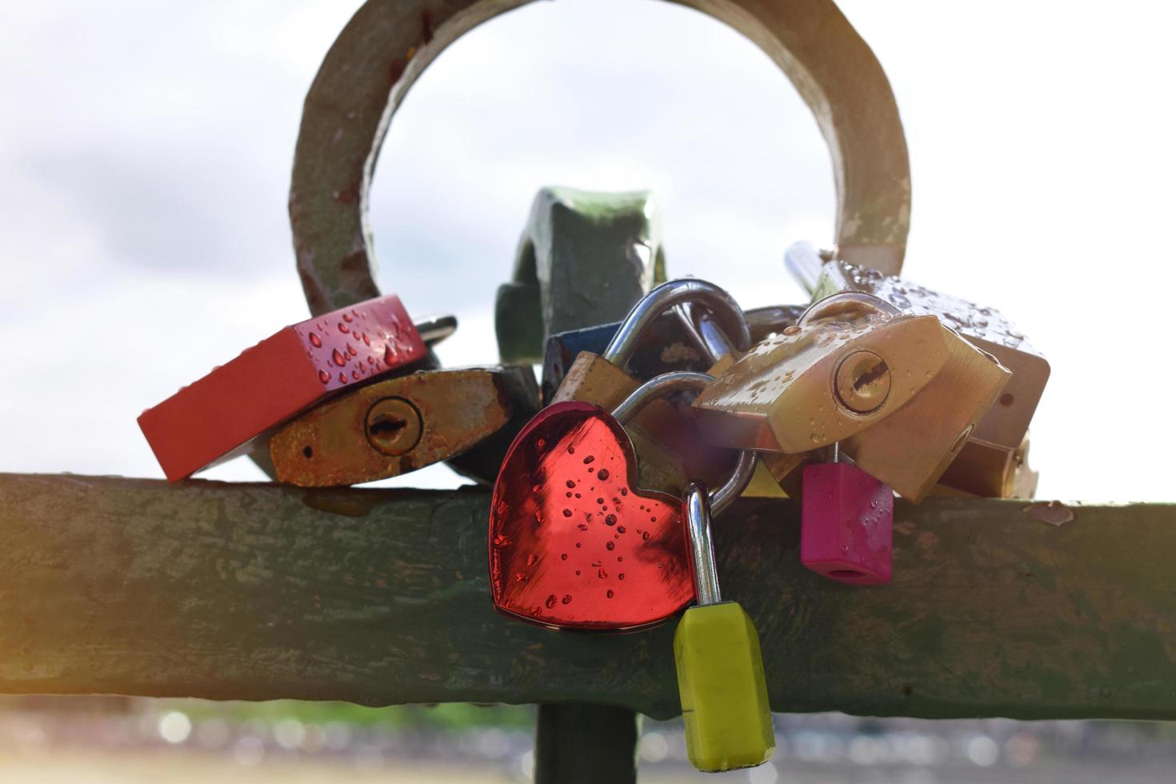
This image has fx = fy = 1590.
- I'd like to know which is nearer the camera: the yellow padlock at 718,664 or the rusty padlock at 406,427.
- the yellow padlock
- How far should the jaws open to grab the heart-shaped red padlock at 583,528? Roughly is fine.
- 0.04 meters
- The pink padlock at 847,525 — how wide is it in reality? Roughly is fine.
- 0.02 meters
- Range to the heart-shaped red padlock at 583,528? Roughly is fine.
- 0.25 meters
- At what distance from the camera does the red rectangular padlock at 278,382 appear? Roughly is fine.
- 0.28 meters
